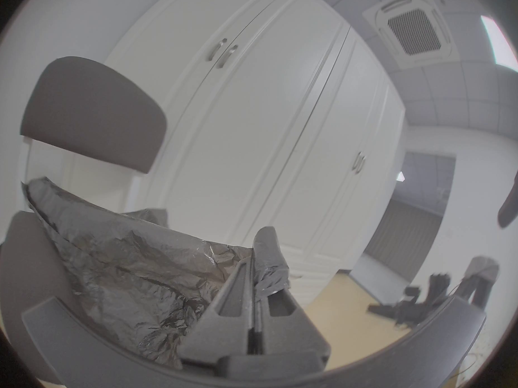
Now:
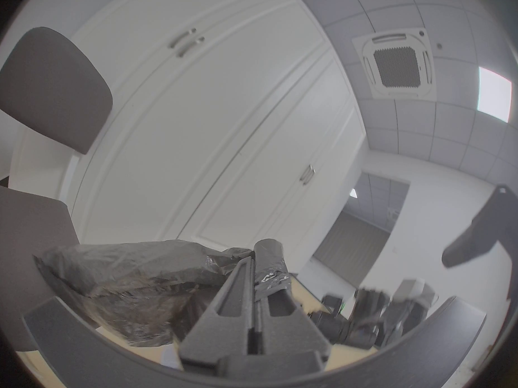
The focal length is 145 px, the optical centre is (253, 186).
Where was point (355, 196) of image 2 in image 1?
[402, 179]
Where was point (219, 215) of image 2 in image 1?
[281, 214]
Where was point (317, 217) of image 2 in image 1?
[372, 206]
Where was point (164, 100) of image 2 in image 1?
[215, 110]
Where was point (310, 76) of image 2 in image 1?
[342, 63]
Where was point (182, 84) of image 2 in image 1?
[229, 92]
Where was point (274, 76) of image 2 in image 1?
[311, 69]
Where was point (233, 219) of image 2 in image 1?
[294, 217]
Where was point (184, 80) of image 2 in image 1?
[230, 88]
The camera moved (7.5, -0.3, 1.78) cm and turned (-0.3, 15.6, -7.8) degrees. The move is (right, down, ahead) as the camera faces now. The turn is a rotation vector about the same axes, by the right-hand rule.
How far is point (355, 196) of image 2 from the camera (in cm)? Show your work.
Same point in image 1: (402, 179)
Lens distortion: too large to triangulate
Depth ≈ 406.2 cm
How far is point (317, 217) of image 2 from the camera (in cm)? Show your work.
Same point in image 1: (372, 206)
Lens distortion: too large to triangulate
Depth ≈ 96.4 cm
